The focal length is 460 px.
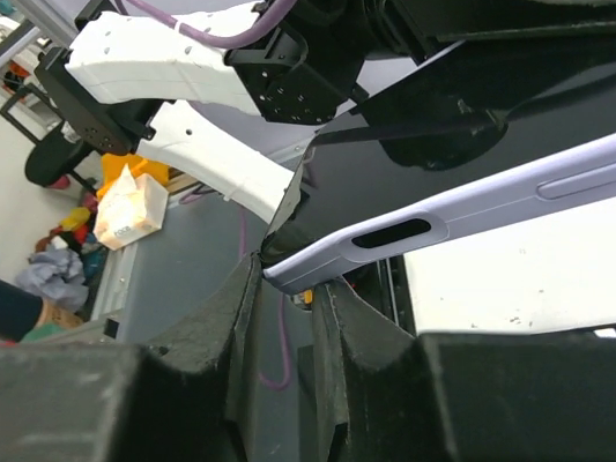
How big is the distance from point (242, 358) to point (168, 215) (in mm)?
856

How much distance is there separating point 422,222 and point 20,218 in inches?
105.60

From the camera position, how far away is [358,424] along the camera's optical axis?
6.8 cm

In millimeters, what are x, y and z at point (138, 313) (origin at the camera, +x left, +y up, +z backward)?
(301, -146, -804)

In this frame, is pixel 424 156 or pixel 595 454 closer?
pixel 595 454

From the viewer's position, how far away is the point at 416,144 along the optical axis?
0.11m

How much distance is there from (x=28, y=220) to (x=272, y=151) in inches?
80.41

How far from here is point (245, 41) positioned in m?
0.27

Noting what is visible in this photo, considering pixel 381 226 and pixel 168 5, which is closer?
pixel 381 226

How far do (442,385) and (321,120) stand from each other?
26.5 centimetres

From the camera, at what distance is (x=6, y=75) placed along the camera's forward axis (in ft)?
7.98

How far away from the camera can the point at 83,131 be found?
1.451ft

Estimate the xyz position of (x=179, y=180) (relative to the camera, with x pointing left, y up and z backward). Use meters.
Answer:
(0.269, 0.106, -0.946)

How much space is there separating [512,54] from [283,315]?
0.57 metres

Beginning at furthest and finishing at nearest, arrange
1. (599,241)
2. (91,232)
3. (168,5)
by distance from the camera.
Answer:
(91,232)
(168,5)
(599,241)

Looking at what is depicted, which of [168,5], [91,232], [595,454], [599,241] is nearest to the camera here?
[595,454]

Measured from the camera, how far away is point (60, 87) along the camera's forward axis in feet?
1.24

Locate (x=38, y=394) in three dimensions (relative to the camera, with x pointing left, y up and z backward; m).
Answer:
(0.019, -0.011, -0.031)

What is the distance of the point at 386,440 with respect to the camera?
0.185 ft

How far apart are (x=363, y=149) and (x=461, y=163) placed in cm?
3.8

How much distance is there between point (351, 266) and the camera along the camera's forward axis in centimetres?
11.4

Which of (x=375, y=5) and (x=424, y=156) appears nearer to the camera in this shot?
(x=424, y=156)

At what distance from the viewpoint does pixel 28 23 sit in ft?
2.46
